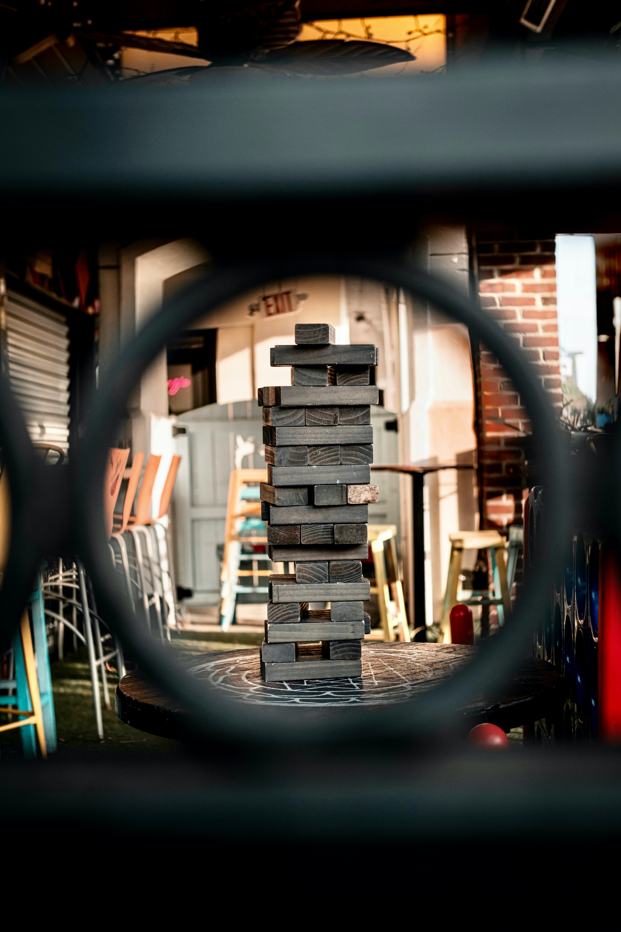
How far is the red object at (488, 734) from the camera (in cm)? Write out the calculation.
Opposite edges: (467, 737), (507, 737)
True span: about 5.4 cm
Span in the image = 507 - 467 = 40 px
Focal length: about 730 px
Depth = focal length * true span / span in the image = 730 * 5.4 / 40 = 98.6 cm
